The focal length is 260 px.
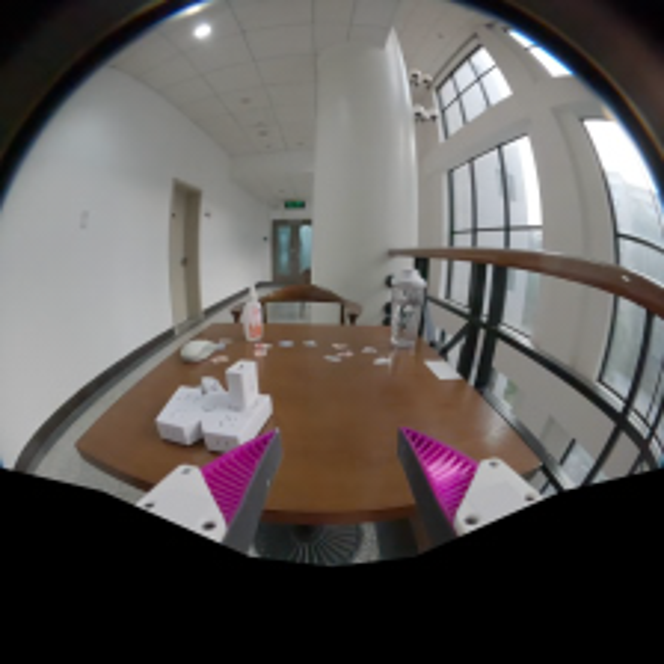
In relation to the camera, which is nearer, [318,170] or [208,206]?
[318,170]

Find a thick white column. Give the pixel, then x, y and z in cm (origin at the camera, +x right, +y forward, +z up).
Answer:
[363,164], at (20.8, 149.4, 113.4)

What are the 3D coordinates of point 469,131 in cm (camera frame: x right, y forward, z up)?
(272.2, 334.3, 395.0)

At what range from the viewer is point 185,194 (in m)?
2.965

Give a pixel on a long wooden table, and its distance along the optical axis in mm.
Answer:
(342,431), 333 mm

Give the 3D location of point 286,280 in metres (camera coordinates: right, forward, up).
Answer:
(-1.345, 7.351, 1.480)

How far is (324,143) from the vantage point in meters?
1.567

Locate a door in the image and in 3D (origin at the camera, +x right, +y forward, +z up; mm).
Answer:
(188, 253), at (-2144, 3303, 1155)

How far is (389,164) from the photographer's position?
4.933 ft

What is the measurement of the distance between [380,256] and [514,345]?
49.90 inches

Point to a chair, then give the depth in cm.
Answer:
(303, 294), 137.5 cm

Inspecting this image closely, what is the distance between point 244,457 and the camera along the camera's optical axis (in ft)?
0.377

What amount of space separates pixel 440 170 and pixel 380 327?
667.0 cm

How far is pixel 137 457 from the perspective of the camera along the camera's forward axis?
22.2 centimetres

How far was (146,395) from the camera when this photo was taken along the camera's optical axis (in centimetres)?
36.7

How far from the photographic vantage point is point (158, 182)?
2.067m

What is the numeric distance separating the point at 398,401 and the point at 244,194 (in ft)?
20.780

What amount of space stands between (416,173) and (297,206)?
232.53 inches

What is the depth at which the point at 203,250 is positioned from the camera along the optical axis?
3612mm

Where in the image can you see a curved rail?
(564, 268)

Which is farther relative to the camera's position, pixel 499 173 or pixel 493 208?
pixel 493 208

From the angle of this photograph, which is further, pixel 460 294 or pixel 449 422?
pixel 460 294
